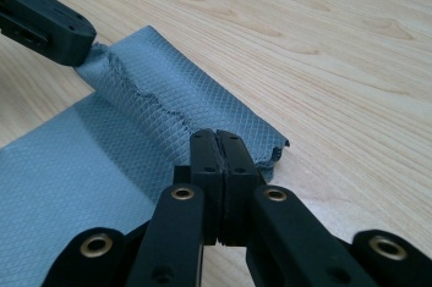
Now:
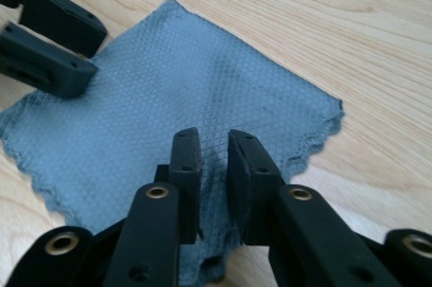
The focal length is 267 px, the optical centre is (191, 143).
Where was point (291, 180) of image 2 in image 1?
hidden
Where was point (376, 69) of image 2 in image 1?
[315, 102]
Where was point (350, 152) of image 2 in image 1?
[287, 170]
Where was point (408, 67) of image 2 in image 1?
[340, 102]
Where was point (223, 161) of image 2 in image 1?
hidden
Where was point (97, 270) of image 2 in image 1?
on the gripper
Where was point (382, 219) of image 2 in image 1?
hidden
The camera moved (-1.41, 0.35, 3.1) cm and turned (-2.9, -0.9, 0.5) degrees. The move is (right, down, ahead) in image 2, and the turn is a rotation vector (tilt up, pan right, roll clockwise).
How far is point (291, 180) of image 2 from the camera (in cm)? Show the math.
Match in image 1: hidden, so can't triangulate
Depth by eye ≈ 10.3 cm
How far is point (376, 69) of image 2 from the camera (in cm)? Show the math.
Match in image 1: (315, 102)
Lens distortion: small
With the camera's turn undone = (315, 102) rotated by (2.9, 0.9, -0.5) degrees = (321, 87)
Disparity in x = 321 - 376 = -55 px
Pixels from centre = 321 - 191 = 130 px
Depth = (focal length * move right - pixels from centre * move ahead) / disparity = (267 * (-1.41) - 130 * 3.1) / (-55) = (-376.47 - 403) / (-55) = -779.47 / (-55) = 14.2 cm
